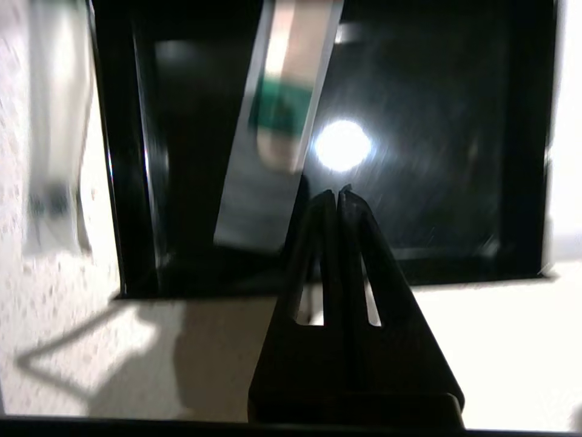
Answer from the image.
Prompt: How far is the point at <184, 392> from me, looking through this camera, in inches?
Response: Depth: 9.5 in.

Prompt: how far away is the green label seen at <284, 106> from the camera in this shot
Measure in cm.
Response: 20.2 cm from the camera.

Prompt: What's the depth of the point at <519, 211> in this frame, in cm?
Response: It's 20.1 cm away.

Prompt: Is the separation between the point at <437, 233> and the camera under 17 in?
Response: Yes.

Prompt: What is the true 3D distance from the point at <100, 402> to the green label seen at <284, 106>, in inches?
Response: The distance is about 8.2 in.

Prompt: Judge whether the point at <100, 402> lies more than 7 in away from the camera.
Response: Yes.

